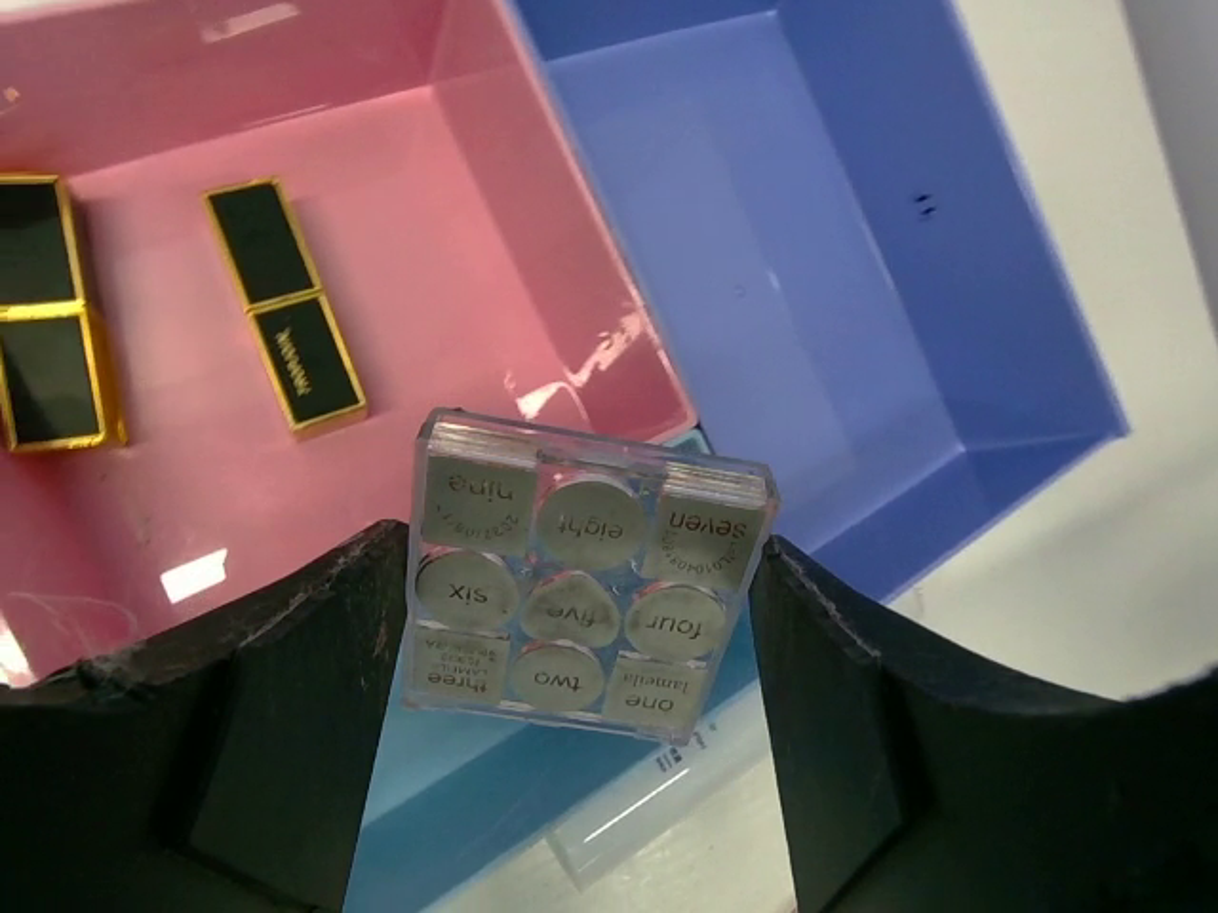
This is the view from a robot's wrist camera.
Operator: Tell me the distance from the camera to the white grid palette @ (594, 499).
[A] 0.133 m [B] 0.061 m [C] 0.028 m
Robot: [A] 0.133 m
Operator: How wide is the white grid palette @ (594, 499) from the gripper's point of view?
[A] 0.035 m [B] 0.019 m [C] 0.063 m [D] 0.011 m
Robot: [C] 0.063 m
